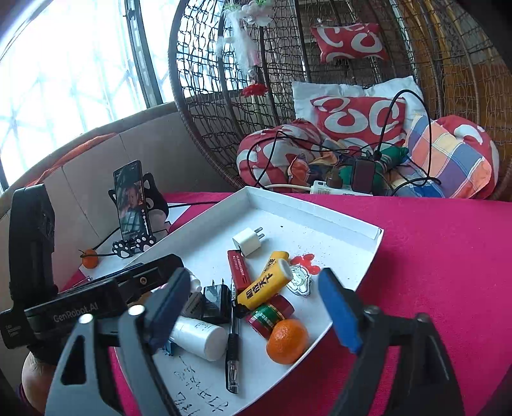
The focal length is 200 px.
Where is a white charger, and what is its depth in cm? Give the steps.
Pixel: (248, 241)
Edges: (243, 230), (256, 249)
Apparent size = √((256 - 243)² + (249 - 230)²) = 23 px
Actual size ≈ 3.2 cm
Distance from the camera = focal length × actual size / apparent size = 200 × 3.2 / 23 = 27.8 cm
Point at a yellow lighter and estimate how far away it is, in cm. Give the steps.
Pixel: (265, 284)
Edges: (254, 281), (270, 298)
Apparent size = √((270 - 254)² + (298 - 281)²) = 23 px
Actual size ≈ 2.1 cm
Distance from the camera = focal length × actual size / apparent size = 200 × 2.1 / 23 = 18.3 cm
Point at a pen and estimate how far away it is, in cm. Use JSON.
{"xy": [233, 352], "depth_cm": 15.3}
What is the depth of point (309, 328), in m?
0.165
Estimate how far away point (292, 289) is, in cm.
20.0
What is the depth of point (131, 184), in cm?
32.2
